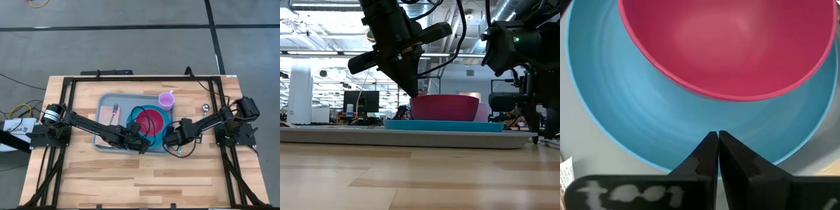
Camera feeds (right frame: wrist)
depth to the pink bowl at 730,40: 19.6 cm
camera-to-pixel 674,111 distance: 18.8 cm
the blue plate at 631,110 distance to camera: 17.9 cm
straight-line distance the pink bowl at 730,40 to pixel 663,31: 7.0 cm
